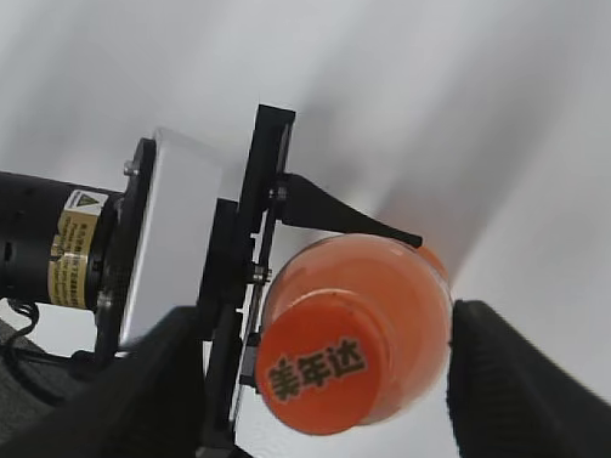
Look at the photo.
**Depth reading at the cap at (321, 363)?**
About 0.130 m

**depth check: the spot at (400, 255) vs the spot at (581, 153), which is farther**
The spot at (581, 153)

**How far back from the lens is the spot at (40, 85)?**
About 0.433 m

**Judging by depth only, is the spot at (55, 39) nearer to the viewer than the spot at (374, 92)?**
No

